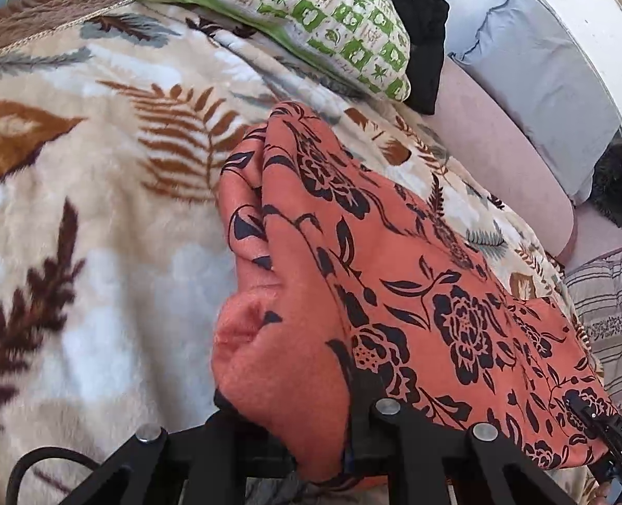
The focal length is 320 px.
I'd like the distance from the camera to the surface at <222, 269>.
158 millimetres
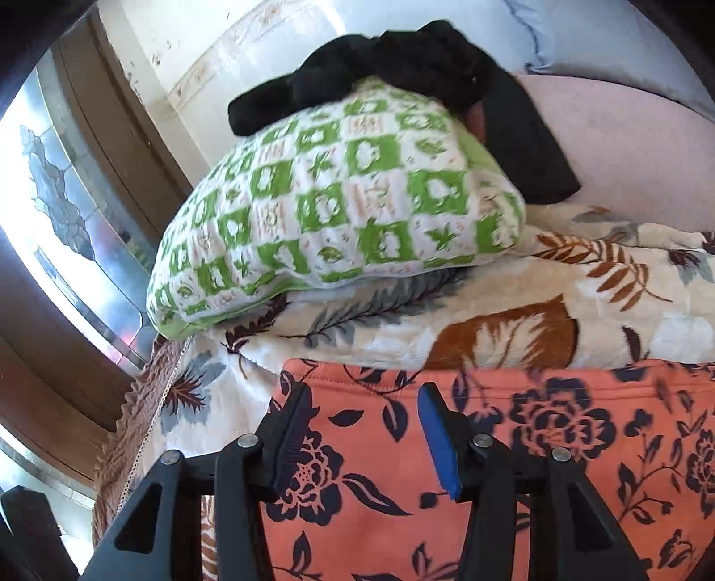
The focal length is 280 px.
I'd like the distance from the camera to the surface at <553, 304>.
203 millimetres
